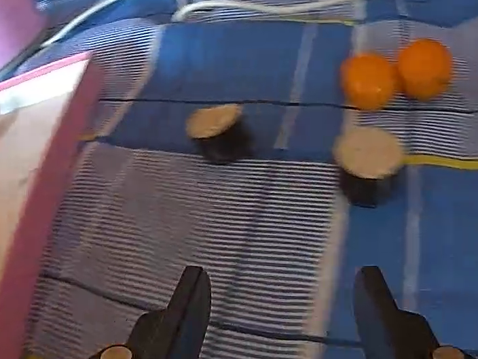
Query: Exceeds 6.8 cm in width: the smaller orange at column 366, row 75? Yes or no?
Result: no
